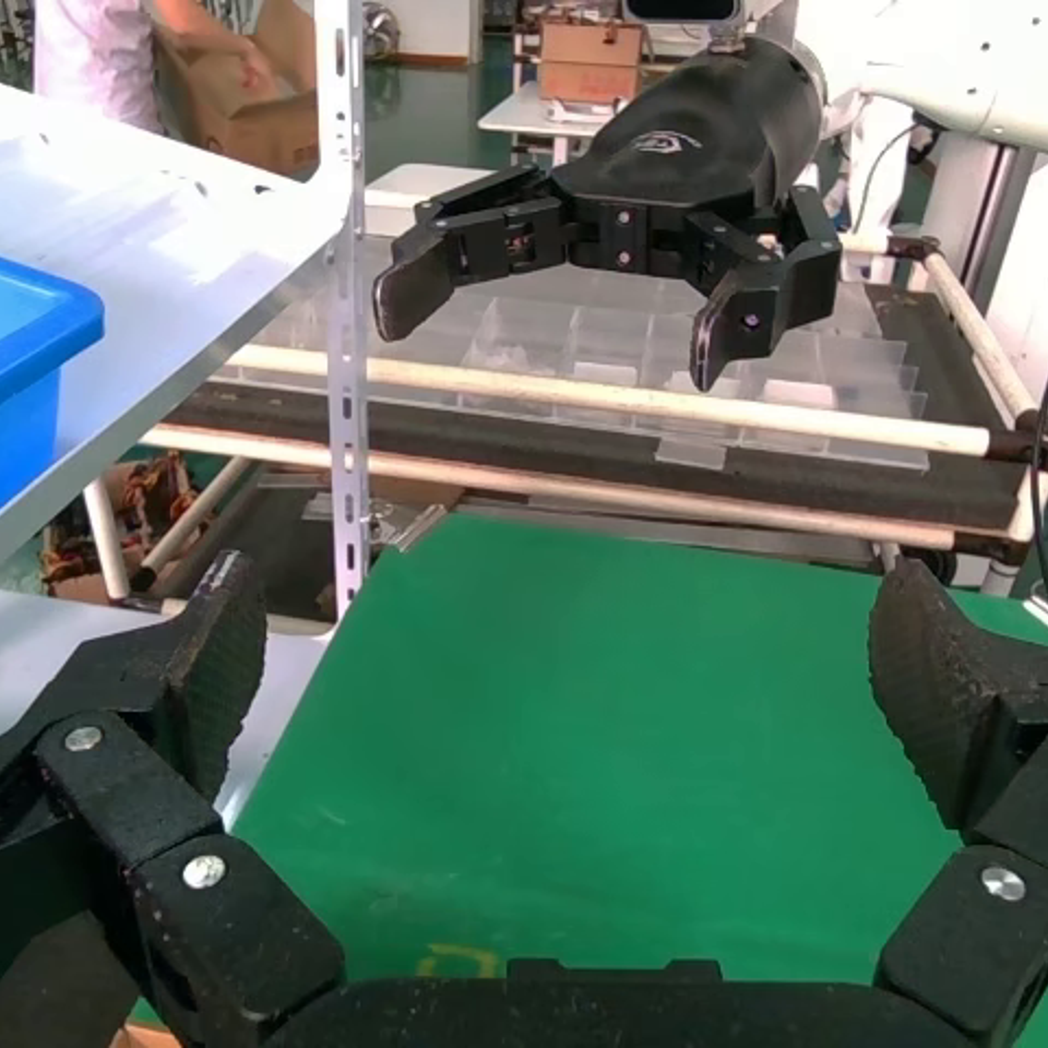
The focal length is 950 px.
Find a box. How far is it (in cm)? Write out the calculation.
Location: (592, 49)
Endpoints: (542, 59), (638, 65)
Size in pixels = √((638 − 542)² + (65 − 59)²) = 96 px
Real size ≈ 32.4 cm
Depth = focal length × real size / size in pixels = 950 × 32.4 / 96 = 320.6 cm
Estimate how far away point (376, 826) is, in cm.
54.6
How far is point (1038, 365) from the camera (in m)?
1.587
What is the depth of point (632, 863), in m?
0.537
